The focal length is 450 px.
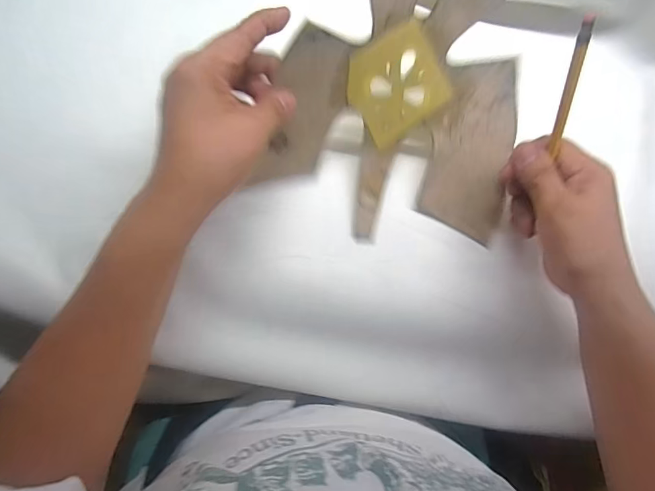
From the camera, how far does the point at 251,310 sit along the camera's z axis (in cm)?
36.6

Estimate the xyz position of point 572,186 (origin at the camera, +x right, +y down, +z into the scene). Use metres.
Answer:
(0.166, -0.040, 0.309)

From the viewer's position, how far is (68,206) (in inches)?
14.25

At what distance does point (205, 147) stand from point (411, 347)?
0.793ft

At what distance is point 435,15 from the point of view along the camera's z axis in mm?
321

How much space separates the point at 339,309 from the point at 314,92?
0.567ft

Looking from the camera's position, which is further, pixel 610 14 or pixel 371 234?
pixel 610 14

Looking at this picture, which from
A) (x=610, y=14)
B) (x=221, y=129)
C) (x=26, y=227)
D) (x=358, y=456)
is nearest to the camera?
(x=221, y=129)

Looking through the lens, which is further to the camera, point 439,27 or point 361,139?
point 361,139

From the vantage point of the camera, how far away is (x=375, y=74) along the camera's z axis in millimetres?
330

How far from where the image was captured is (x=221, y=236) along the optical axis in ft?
1.166

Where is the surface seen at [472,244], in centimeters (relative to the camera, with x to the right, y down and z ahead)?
(12.3, -0.1, 38.6)

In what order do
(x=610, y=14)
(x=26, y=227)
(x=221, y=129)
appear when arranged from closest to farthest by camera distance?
(x=221, y=129) < (x=26, y=227) < (x=610, y=14)

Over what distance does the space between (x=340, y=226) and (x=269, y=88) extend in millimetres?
123

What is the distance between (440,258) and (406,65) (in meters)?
0.157

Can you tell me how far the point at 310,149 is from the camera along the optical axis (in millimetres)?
360

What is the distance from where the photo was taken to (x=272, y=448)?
323 mm

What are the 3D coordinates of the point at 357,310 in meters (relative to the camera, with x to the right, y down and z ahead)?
(0.025, 0.055, 0.380)

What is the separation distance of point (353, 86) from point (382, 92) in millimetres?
23

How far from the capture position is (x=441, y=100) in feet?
1.162

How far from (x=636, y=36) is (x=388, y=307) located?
13.08 inches

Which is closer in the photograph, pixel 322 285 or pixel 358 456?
pixel 358 456

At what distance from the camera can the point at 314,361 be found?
14.98 inches
